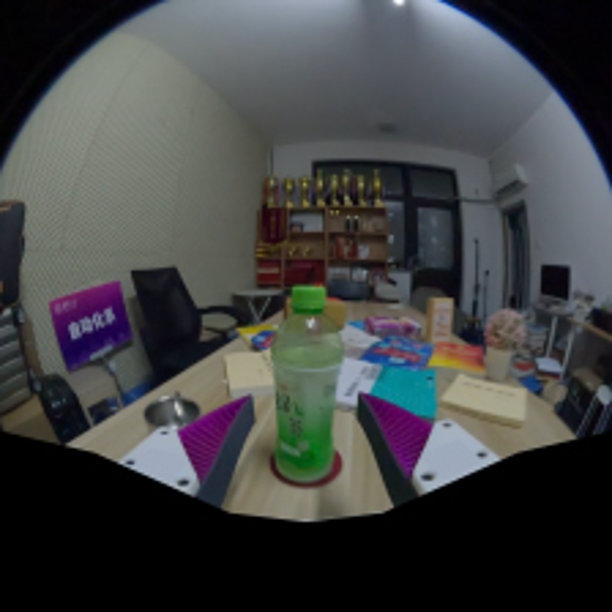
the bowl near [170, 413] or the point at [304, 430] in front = the point at [304, 430]
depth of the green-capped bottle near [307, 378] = 190 mm
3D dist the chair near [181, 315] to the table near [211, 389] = 1185 mm
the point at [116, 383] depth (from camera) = 890 mm
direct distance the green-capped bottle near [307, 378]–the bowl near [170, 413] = 202 mm
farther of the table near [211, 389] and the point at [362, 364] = the point at [362, 364]
